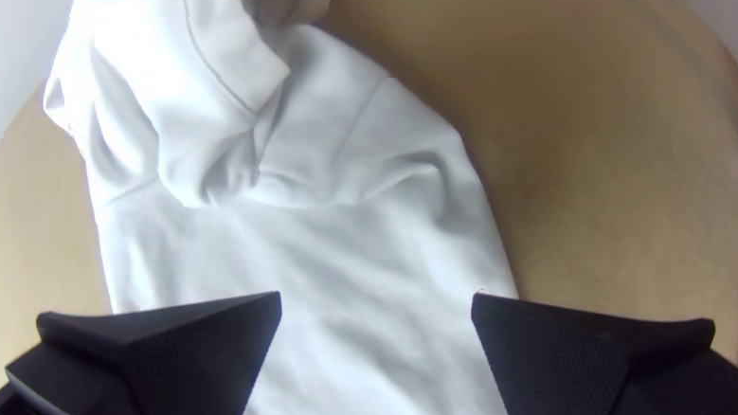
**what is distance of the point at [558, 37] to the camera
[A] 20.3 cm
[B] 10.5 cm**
[A]

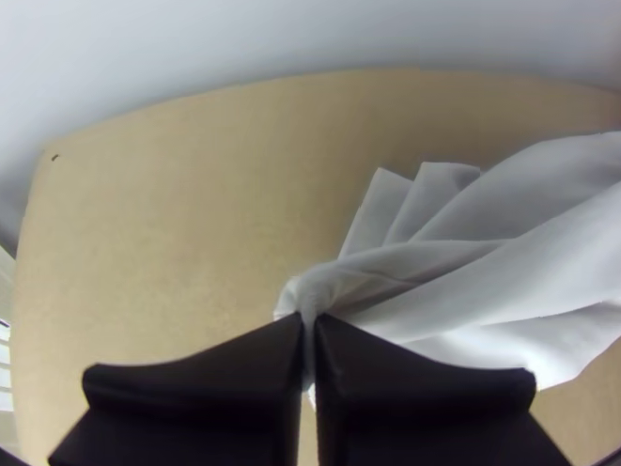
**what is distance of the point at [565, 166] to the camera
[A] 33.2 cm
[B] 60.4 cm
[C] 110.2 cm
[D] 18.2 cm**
[D]

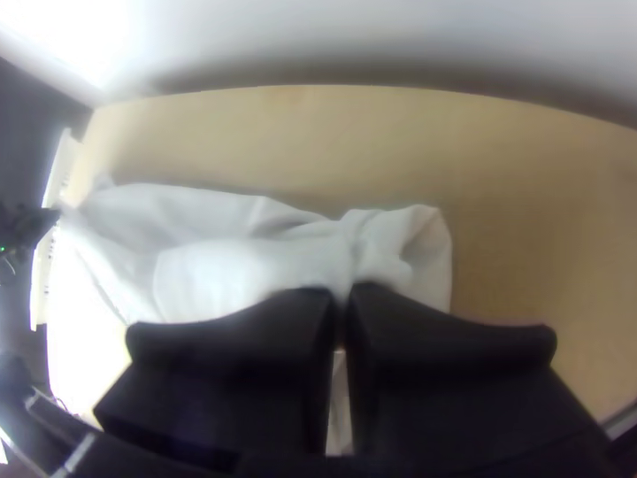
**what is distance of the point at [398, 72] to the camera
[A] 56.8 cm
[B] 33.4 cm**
[B]

